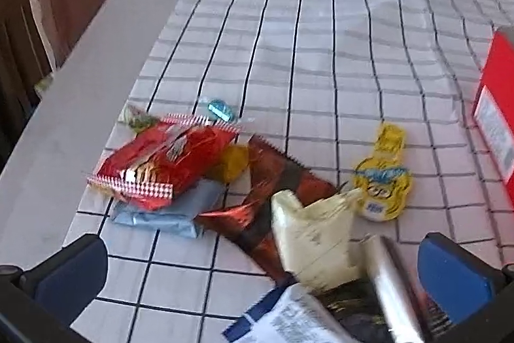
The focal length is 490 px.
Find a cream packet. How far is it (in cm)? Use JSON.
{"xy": [314, 232], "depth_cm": 31.5}
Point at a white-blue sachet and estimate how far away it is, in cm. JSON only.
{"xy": [302, 334], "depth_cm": 28.0}
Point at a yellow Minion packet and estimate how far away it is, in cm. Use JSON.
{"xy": [382, 185], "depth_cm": 41.1}
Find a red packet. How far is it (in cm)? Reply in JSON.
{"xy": [165, 166], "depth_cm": 36.5}
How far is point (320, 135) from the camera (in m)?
0.47
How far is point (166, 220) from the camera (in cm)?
36.4
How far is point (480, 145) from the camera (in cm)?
46.7
